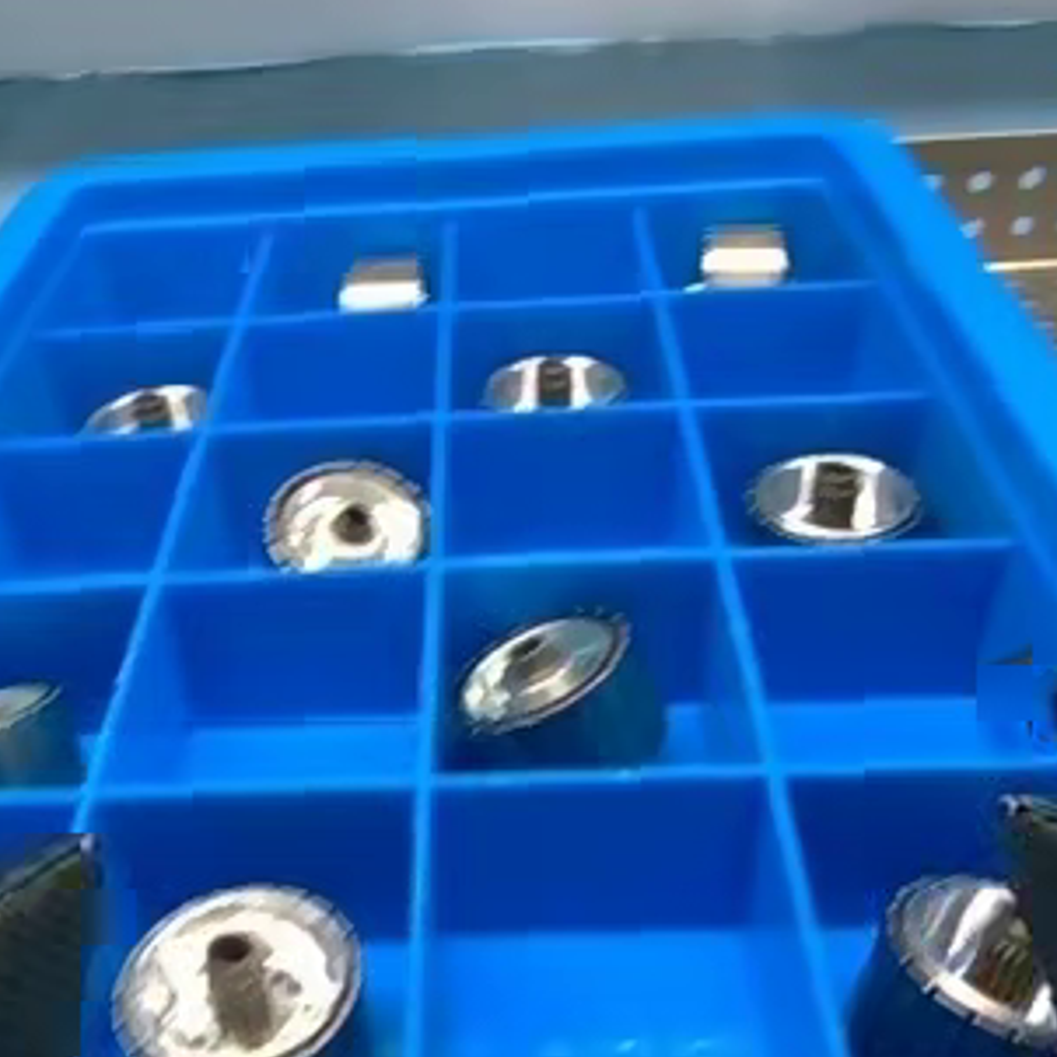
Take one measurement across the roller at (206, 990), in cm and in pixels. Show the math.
Physical span: about 3.4 cm
Endpoints: (113, 990), (358, 990)
Apparent span = 358 - 113 = 245 px
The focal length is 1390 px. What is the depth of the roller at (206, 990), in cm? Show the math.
Depth = focal length * physical span / apparent span = 1390 * 3.4 / 245 = 19.3 cm
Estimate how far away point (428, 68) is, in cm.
59.9
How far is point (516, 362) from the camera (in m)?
0.330
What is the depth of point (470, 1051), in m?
0.203
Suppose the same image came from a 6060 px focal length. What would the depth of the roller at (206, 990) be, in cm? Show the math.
Depth = focal length * physical span / apparent span = 6060 * 3.4 / 245 = 84.1 cm
